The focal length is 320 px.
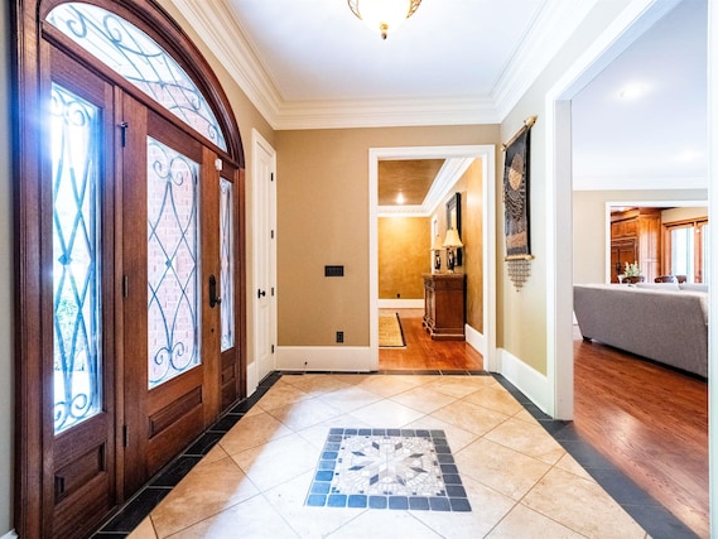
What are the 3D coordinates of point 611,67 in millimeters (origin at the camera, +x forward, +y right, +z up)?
(2794, 2291, 1828)

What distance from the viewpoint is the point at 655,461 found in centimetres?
175

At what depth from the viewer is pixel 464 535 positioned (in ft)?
4.19

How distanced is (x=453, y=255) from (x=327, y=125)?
122 inches

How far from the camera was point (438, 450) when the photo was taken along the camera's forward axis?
1.90 m

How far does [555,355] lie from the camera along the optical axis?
226 centimetres

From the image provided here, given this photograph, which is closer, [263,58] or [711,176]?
[711,176]

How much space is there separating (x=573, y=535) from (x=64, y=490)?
2.02 meters

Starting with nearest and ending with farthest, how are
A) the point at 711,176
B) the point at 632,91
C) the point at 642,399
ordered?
1. the point at 711,176
2. the point at 642,399
3. the point at 632,91

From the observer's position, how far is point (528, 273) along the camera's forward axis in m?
2.70

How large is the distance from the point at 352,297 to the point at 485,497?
7.31 feet

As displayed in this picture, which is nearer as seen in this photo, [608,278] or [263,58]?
[263,58]

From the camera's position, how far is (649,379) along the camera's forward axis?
3.01 m

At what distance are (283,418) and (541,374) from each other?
202 centimetres

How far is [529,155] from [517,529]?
2.57m

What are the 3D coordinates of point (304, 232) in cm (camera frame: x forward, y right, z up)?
(351, -58, 40)

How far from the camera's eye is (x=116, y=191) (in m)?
1.51

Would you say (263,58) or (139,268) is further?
(263,58)

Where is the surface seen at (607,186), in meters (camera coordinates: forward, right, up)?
(6.22, 5.02, 1.68)

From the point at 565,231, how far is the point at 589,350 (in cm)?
280

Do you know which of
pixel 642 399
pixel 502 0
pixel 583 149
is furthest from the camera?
pixel 583 149

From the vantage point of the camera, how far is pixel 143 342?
5.48ft

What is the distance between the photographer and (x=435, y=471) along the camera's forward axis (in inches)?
66.9
